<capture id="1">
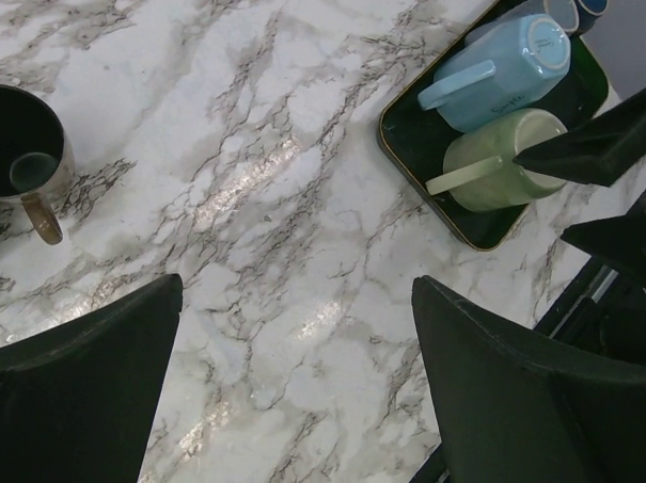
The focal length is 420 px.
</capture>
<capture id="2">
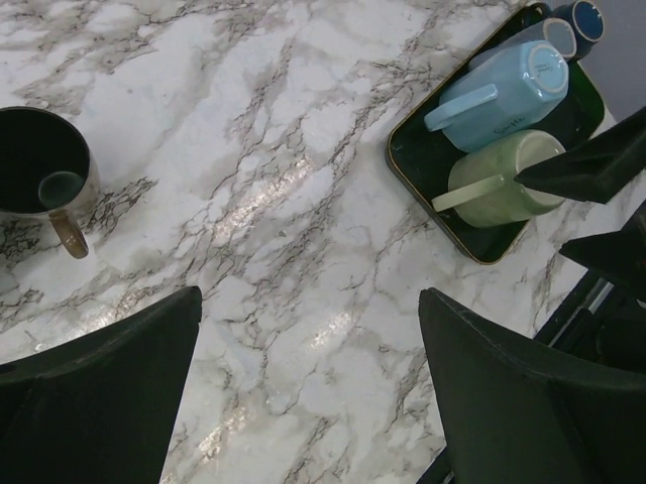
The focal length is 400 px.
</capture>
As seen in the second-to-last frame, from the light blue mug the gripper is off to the left.
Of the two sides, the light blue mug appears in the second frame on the right.
